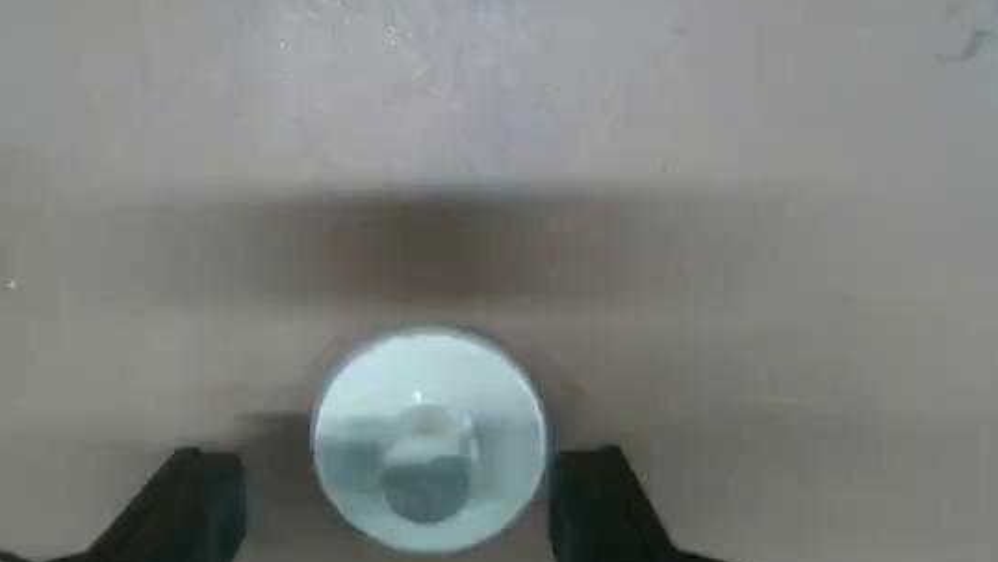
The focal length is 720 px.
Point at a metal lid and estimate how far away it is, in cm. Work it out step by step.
Location: (427, 436)
Endpoints: (310, 441), (546, 441)
Apparent size = 546 - 310 = 236 px
True size ≈ 6.0 cm
Distance from the camera = focal length * true size / apparent size = 720 * 6.0 / 236 = 18.3 cm
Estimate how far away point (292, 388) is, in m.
0.192
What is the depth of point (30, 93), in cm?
18.2
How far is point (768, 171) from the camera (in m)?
0.184
